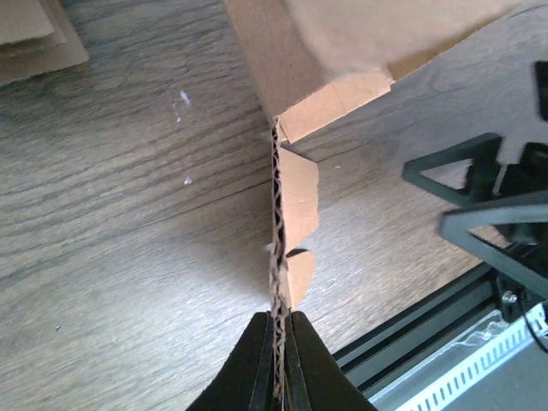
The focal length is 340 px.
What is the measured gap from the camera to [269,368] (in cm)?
6.7

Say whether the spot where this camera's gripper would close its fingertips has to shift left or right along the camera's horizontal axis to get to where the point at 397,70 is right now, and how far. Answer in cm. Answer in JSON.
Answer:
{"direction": "right", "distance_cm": 8.8}

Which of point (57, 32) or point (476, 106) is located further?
point (476, 106)

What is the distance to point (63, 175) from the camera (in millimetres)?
230

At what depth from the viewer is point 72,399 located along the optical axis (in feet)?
0.796

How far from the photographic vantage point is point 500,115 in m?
0.376

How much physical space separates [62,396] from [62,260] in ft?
0.328

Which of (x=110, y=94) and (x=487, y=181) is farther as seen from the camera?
(x=487, y=181)

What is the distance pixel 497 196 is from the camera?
0.276m

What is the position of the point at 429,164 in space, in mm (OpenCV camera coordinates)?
(124, -36, 273)

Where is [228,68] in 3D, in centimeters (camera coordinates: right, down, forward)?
(-3.9, -11.1, 26.5)

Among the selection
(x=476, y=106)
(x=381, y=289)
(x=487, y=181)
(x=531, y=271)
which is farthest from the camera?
(x=476, y=106)

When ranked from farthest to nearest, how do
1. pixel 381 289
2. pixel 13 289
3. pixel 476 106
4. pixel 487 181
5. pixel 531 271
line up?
1. pixel 476 106
2. pixel 381 289
3. pixel 487 181
4. pixel 13 289
5. pixel 531 271

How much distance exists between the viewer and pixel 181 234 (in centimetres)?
26.1

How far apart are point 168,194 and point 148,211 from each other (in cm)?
1.9

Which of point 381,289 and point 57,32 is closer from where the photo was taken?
point 57,32

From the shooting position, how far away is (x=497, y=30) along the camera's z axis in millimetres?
364

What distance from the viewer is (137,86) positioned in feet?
0.796

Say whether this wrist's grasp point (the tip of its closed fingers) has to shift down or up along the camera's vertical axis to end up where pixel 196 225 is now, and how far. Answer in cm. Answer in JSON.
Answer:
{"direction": "up", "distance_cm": 2.1}

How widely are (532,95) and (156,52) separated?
1.370 feet

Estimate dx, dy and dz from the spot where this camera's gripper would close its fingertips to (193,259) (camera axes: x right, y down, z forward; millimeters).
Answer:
(-68, 6, 171)

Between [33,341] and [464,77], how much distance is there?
1.482ft

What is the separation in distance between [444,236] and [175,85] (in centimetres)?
21.3

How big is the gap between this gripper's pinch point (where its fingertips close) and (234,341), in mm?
208

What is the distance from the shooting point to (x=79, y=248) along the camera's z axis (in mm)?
237

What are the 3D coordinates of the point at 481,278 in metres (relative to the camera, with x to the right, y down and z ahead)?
(0.236, 0.081, 0.384)

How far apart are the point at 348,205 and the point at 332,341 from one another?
13.0 centimetres
